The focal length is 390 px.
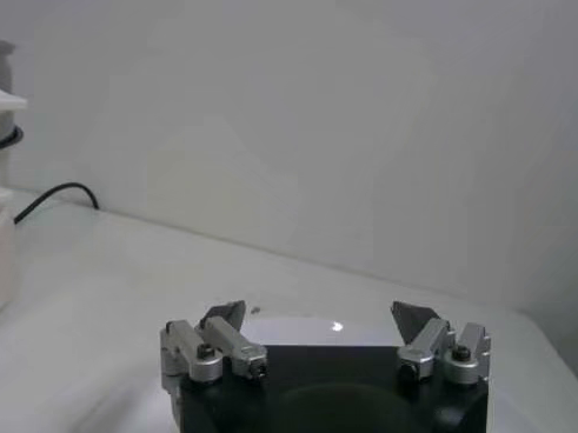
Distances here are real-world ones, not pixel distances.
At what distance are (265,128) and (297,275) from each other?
0.197m

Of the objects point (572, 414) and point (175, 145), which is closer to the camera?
point (572, 414)

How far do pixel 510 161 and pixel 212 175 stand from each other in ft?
1.268

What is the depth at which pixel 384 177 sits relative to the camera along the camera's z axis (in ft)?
1.621

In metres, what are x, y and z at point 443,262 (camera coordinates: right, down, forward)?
(0.207, 0.063, 0.510)

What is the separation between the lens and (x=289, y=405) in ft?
0.424

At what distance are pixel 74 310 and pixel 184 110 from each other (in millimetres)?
292

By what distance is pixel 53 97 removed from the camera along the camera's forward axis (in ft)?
1.869

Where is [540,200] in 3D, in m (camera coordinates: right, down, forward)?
(0.310, -0.019, 0.461)

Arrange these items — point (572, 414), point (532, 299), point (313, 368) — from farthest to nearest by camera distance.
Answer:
point (532, 299), point (572, 414), point (313, 368)

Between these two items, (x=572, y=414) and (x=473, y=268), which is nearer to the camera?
(x=572, y=414)

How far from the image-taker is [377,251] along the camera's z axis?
52.5cm

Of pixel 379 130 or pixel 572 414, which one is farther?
pixel 379 130

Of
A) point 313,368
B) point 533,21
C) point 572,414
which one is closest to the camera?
point 313,368

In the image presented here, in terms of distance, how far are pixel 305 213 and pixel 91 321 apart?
28.9 cm

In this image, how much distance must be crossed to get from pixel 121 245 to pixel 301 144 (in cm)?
26.7

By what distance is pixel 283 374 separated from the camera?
0.487 feet

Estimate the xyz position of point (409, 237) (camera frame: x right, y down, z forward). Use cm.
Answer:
(16.1, 2.8, 50.9)

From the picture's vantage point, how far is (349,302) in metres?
0.457

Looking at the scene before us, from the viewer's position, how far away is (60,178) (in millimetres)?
604

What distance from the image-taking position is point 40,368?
0.286 meters

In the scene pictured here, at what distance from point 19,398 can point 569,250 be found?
1.898 ft

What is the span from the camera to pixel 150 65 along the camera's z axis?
20.62 inches
